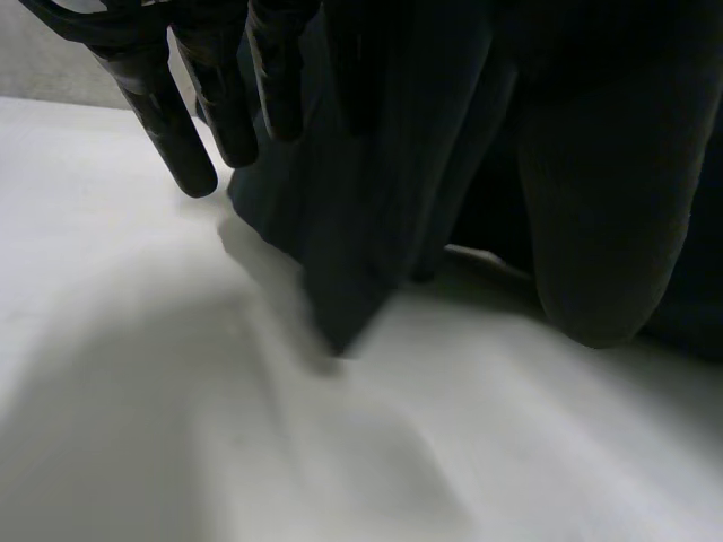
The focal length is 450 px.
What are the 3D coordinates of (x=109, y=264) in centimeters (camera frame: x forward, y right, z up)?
(22.6, -13.0, 0.5)

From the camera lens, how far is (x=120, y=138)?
44.9 centimetres

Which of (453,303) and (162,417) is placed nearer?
(162,417)

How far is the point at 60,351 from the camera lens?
16.6 centimetres

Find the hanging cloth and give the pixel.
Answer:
(451, 169)

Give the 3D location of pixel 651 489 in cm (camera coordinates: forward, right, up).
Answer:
(16.9, 11.1, -8.3)

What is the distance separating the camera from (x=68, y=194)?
11.56 inches

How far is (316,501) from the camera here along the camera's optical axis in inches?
5.44

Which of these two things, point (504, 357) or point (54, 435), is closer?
point (54, 435)

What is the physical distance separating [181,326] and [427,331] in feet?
0.396

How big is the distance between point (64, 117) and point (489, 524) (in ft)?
1.882

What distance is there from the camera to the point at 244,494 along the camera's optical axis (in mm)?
135

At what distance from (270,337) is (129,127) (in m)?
0.427

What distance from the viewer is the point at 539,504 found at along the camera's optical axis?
15.4 centimetres

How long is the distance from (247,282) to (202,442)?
0.104m

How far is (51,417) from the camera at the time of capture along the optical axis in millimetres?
142

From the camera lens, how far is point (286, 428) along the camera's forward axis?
0.161m

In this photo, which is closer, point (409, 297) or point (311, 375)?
point (311, 375)
